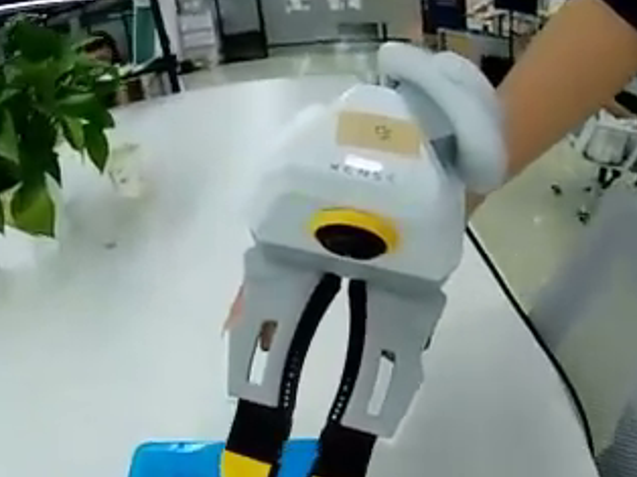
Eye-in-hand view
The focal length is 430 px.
Operator: From point (207,250), how far is point (571,185) (inches)? Reply in plain English.
Robot: approx 106.2 in
Operator: Give the 3D distance separating point (305,139) and point (230,157). Use inches. Reply in plain English.
Robot: I get 28.1 in.
Operator: How far into the scene is point (230,157), counting from the camera (inches)? Reply in plain English.
Robot: It's 31.7 in away.
Operator: Point (514,1) and point (159,445): which one is nearer to the camera? Reply in plain English.
Robot: I'd say point (159,445).
Operator: Work out which of point (571,185) and point (207,250) is closer to the camera. Reply in plain English.
Robot: Point (207,250), it seems.
Operator: Check: point (305,139) nearer than 2 in to camera? True or false?
Robot: False
Operator: Report the depth value at point (305,210). Use inches. Reply in plain English.
Robot: 5.1 in from the camera.
Operator: Measure the straight-line distance from point (514,1) to point (159,445). Use inches. Reply in plain English.
Robot: About 205.5 in, straight-line.
